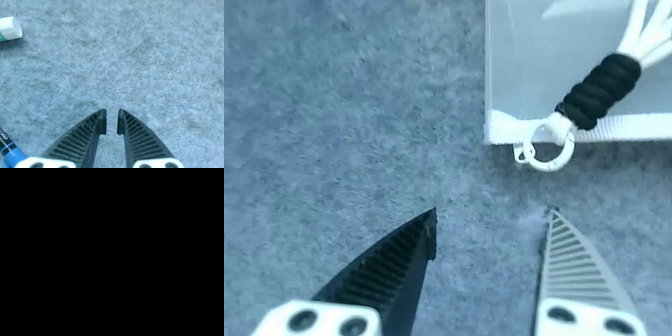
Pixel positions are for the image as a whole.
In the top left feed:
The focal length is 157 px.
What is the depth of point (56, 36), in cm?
16.2
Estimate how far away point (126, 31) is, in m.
0.17
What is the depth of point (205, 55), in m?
0.17
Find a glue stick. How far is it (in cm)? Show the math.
Pixel: (8, 28)
Edges: (8, 17), (11, 39)
Apparent span = sqrt((11 - 8)**2 + (39 - 17)**2) = 22 px
Real span ~ 2.0 cm
Distance from the camera = focal length * real span / apparent span = 157 * 2.0 / 22 = 14.3 cm
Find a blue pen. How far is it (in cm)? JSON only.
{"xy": [8, 154], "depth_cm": 12.5}
